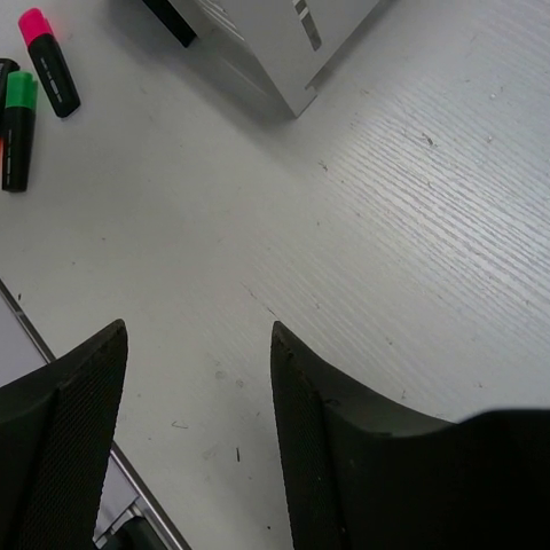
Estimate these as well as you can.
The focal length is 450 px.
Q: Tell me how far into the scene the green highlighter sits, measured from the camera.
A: ~15.4 inches
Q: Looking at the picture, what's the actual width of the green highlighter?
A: ~1.0 inches
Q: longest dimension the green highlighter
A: ~4.3 inches
